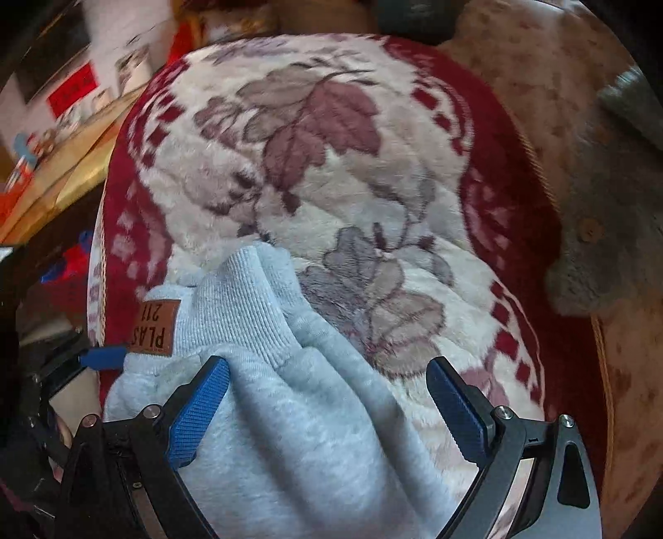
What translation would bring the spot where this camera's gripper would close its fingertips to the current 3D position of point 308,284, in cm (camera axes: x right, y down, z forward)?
(-1.5, -3.8, 5.9)

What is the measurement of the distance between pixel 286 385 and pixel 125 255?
0.20 m

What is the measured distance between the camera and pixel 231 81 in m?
0.19

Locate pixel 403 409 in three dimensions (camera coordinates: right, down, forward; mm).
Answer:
(48, 78, 144)

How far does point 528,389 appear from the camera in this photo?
6.14 inches

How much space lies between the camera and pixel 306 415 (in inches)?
4.00

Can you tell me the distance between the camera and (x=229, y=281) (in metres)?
0.14

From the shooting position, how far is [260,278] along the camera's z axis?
140 mm

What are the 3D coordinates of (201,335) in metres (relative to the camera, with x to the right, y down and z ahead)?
(-0.070, 0.027, 0.125)

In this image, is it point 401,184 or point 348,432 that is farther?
point 401,184

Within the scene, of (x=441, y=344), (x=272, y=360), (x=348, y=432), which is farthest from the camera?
(x=441, y=344)

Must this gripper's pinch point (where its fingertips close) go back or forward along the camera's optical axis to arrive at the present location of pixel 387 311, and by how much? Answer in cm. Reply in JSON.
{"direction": "forward", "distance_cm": 5.4}

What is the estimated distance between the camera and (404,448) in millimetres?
102

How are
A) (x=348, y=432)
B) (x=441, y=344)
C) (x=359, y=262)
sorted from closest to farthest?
(x=348, y=432) → (x=441, y=344) → (x=359, y=262)

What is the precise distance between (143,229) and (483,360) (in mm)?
316

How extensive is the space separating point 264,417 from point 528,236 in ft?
0.95

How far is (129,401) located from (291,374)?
0.312 feet

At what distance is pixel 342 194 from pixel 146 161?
194 millimetres

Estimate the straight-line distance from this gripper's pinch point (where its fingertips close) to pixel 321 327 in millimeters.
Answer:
18

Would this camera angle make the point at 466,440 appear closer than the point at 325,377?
Yes

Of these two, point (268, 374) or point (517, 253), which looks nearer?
point (268, 374)

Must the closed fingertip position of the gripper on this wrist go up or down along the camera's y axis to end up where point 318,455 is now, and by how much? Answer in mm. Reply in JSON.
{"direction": "down", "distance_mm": 34}

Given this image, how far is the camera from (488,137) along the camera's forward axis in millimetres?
213

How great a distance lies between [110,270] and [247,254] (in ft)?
0.57

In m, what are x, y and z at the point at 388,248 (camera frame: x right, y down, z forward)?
(0.053, -0.033, 0.217)

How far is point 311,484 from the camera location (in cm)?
8.3

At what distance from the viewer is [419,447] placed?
10.2 cm
